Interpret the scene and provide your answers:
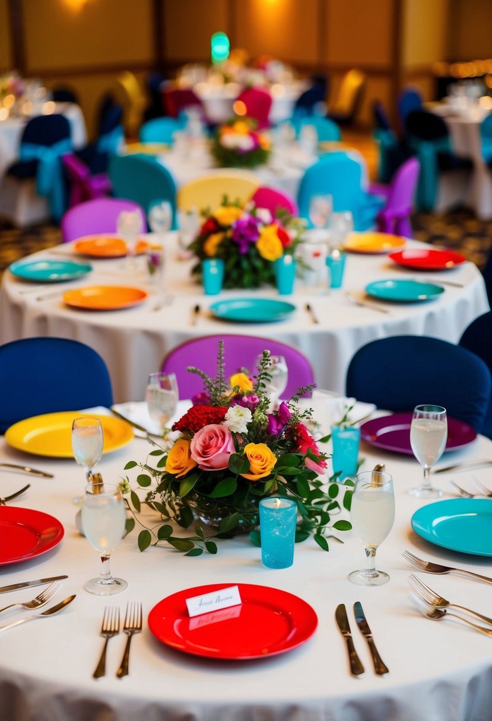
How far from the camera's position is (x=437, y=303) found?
11.7 feet

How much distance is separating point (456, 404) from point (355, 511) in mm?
1270

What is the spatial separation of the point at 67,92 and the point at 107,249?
7.87 m

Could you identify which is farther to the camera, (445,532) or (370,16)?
(370,16)

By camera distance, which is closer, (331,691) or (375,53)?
(331,691)

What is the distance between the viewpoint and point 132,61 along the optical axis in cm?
1593

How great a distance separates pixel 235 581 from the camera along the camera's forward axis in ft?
5.52

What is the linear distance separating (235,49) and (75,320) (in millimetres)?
13915

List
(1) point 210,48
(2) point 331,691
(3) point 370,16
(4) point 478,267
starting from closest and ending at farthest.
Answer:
1. (2) point 331,691
2. (4) point 478,267
3. (3) point 370,16
4. (1) point 210,48

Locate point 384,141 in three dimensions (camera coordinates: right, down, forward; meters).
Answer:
(1.43, -2.27, 9.70)

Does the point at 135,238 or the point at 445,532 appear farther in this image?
the point at 135,238

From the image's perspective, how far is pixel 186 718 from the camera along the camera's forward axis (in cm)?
135

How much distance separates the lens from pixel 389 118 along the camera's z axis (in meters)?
13.2

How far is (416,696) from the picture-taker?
139 cm

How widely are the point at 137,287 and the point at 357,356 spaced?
4.17 feet

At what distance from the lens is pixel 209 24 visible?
1638 cm

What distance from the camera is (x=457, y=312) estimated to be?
3.70 m

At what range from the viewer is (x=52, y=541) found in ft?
5.87

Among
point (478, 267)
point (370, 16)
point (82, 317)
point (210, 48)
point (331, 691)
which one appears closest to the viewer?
point (331, 691)

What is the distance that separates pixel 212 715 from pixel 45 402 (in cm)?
169

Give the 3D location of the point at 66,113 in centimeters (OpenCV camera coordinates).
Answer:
(-190, -262, 991)

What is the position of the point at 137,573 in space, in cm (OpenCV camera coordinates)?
(-20, 39, 171)

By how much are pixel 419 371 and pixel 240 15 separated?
47.5ft
